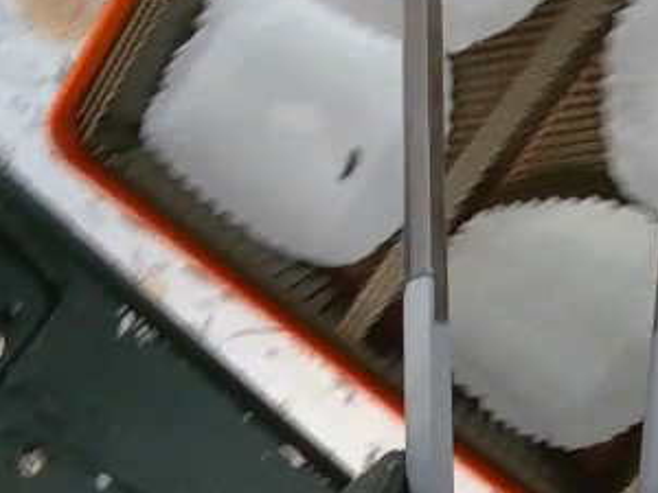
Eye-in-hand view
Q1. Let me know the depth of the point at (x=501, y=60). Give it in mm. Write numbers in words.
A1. Three hundred five millimetres

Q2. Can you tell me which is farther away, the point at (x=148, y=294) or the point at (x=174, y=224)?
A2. The point at (x=148, y=294)

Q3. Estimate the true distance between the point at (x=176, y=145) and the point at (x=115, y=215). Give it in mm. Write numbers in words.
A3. Forty-eight millimetres

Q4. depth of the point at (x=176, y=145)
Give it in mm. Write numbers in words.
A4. Three hundred thirty-nine millimetres

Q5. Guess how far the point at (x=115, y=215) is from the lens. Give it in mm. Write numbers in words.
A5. Three hundred seventy-two millimetres

